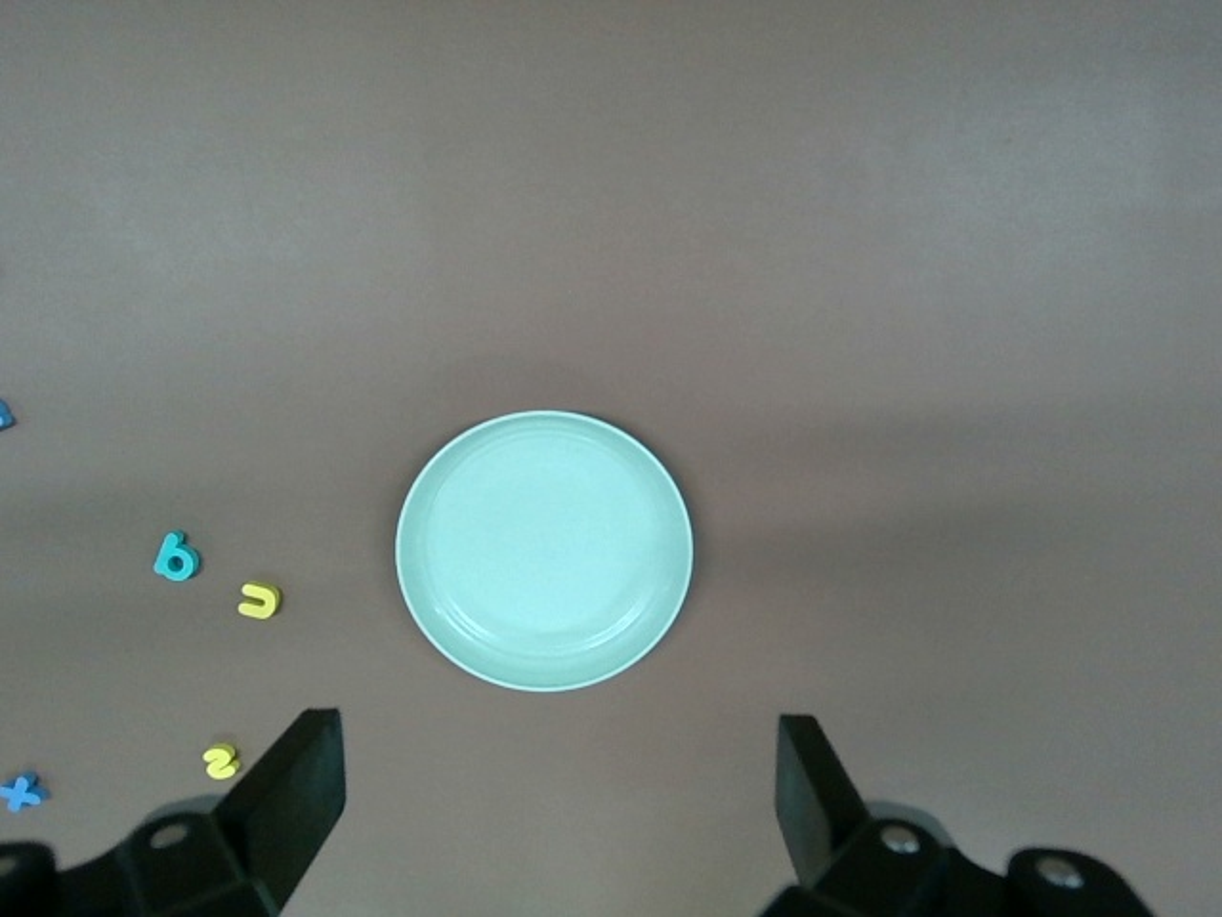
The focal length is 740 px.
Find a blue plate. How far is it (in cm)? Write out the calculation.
Position in the image: (545, 535)
Edges: (396, 551), (692, 551)
Span in the image = 692 - 396 = 296 px
Physical span ~ 19.9 cm
Distance = focal length * physical span / span in the image = 740 * 19.9 / 296 = 49.7 cm
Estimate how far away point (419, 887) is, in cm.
57.7
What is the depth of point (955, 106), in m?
0.470
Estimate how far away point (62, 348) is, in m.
0.481
